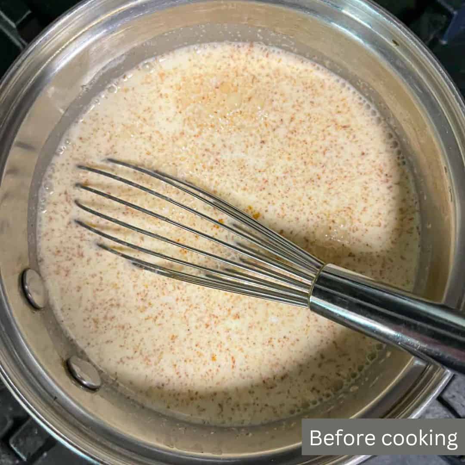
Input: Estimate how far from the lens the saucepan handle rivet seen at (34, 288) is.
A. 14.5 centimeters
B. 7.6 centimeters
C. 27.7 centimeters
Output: C.
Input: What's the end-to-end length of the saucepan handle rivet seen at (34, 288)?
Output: 1.7 centimeters.
